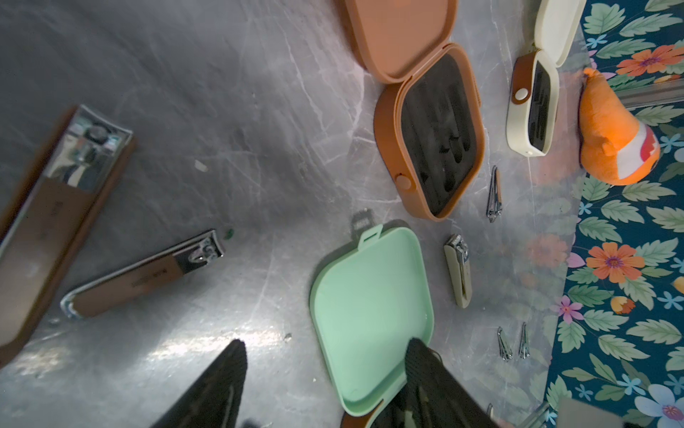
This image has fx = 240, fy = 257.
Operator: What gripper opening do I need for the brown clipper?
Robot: 1.2 cm
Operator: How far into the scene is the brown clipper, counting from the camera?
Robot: 9.6 cm
